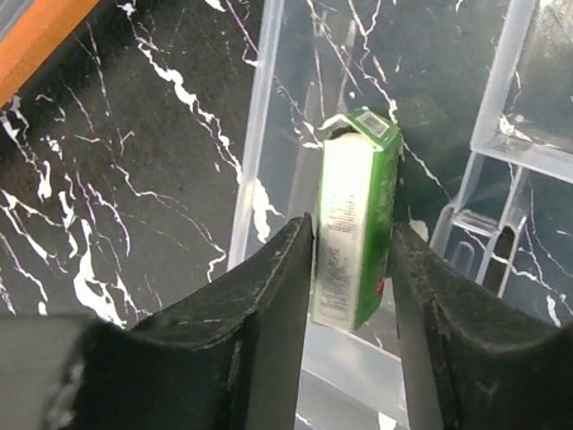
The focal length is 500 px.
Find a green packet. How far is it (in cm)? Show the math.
Pixel: (363, 141)
Edge pixels: (349, 329), (364, 108)
Apparent size = √((364 − 349)² + (329 − 108)²) = 222 px
Physical size ≈ 7.1 cm
Depth = focal length × physical size ÷ apparent size = 500 × 7.1 ÷ 222 = 16.0 cm
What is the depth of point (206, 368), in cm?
4.8
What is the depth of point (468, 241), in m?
0.16
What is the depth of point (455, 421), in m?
0.06
